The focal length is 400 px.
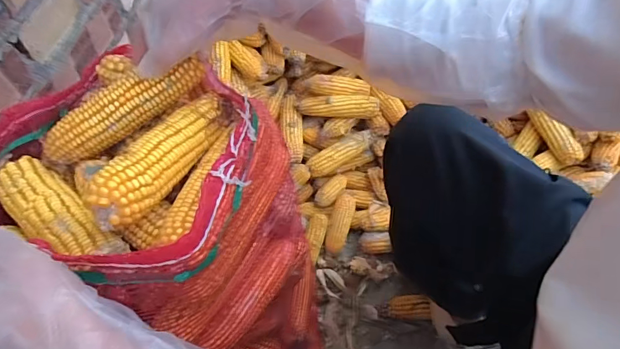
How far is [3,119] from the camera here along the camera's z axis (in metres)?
0.413

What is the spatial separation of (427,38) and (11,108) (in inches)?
16.36

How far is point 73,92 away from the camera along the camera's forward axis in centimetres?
46.6

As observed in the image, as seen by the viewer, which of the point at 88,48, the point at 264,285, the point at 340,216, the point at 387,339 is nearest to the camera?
the point at 264,285

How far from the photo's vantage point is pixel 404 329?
0.840 meters

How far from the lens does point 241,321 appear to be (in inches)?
17.41

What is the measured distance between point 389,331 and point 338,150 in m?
0.409

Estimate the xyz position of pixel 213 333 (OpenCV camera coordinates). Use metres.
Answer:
(-0.102, 0.168, 0.427)

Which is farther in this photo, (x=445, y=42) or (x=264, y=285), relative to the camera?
(x=264, y=285)

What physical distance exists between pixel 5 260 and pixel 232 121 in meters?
0.233

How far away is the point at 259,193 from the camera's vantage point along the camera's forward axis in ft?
1.395

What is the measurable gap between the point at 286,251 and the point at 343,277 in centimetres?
46.3

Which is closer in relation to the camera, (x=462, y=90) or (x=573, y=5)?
(x=573, y=5)

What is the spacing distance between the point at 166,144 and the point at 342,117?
25.10 inches

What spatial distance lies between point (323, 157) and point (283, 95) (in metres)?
0.197

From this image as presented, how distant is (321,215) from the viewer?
92.8 cm

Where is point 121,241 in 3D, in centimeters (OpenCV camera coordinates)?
(-16.7, 5.9, 35.9)

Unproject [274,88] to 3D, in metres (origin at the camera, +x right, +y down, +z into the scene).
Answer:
(-0.088, -0.212, 0.981)

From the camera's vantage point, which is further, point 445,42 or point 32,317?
point 445,42

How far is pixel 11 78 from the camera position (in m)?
0.425

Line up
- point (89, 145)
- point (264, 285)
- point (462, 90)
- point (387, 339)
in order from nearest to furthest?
1. point (462, 90)
2. point (89, 145)
3. point (264, 285)
4. point (387, 339)

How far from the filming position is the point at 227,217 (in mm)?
357

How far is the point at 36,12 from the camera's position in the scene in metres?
0.449
